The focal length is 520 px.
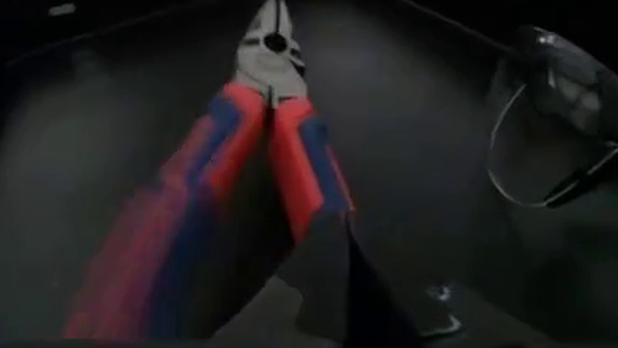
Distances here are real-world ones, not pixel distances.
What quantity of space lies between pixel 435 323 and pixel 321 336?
0.046 ft

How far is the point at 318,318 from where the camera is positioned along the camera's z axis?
0.064m

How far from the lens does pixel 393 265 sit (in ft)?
0.263

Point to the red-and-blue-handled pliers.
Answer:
(195,208)

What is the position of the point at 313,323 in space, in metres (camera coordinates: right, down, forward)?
(0.000, 0.018, 0.063)

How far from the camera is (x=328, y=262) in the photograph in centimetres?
8.1

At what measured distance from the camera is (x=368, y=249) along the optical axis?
0.087 m

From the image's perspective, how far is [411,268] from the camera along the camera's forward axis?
7.9 cm

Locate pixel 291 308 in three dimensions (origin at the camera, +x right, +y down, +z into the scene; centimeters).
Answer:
(-0.2, 1.7, 6.6)

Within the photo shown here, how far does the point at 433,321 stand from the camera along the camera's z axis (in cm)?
6.4

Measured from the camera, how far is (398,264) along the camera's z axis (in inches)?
3.19

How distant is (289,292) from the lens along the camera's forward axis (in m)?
0.070
